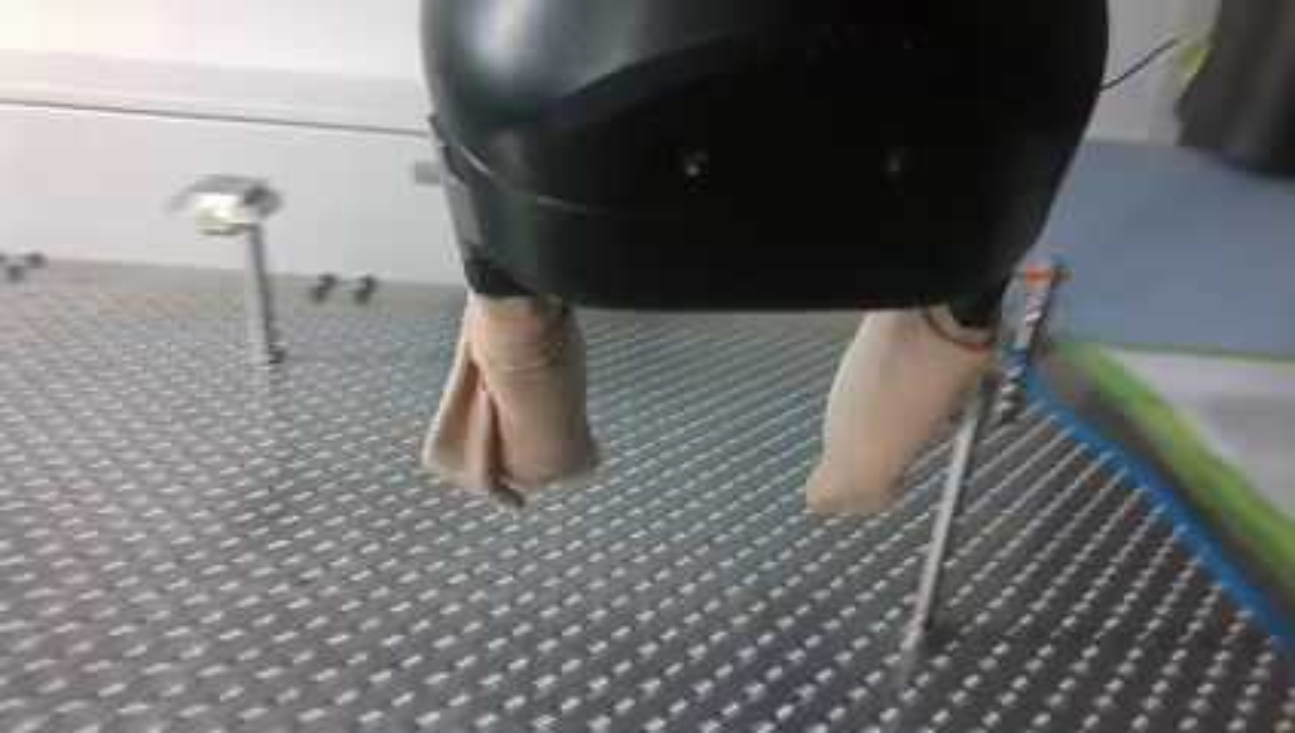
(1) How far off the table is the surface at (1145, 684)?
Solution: 0.0 centimeters
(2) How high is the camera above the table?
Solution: 25.4 centimeters
